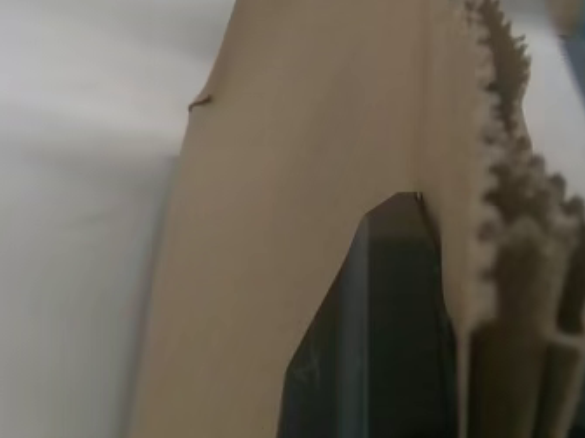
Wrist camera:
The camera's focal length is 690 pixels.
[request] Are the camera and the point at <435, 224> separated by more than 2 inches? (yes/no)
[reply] Yes.
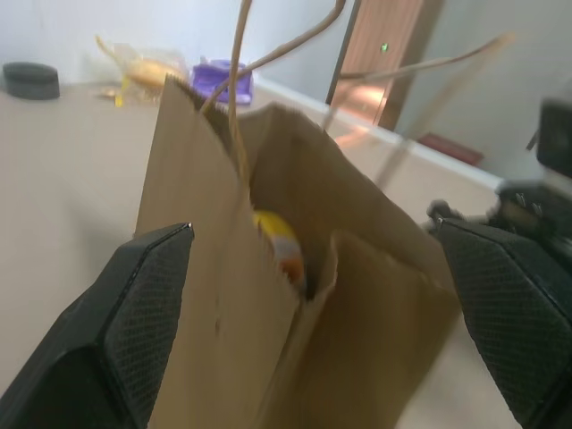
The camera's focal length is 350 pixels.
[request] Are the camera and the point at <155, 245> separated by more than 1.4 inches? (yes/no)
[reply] Yes.
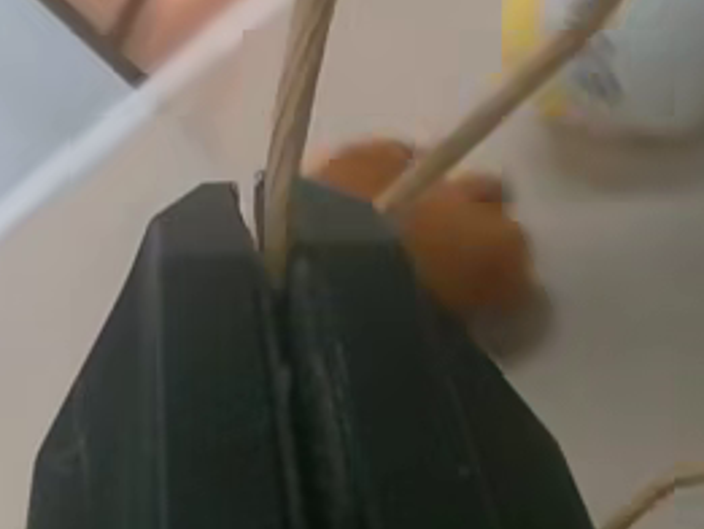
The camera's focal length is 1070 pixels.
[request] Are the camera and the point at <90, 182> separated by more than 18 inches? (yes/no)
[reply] Yes.
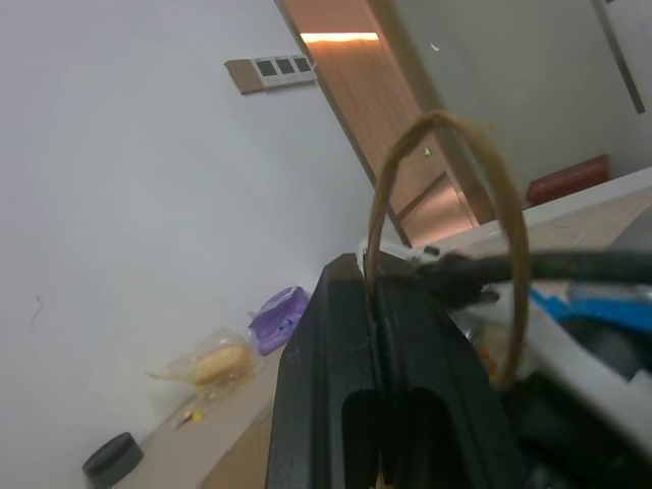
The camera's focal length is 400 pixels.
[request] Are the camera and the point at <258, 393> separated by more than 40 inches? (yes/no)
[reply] No.
